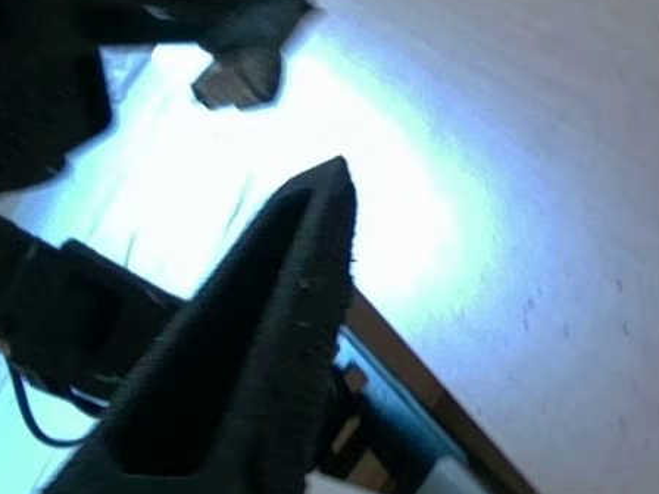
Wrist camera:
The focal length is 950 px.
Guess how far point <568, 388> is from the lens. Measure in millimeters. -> Maybe 551 mm.
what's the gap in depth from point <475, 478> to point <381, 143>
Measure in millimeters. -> I'd say 237 mm.
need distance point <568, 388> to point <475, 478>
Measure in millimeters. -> roughly 79 mm
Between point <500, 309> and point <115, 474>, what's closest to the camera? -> The closer one is point <115, 474>.
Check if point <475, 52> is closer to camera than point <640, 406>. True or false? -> false
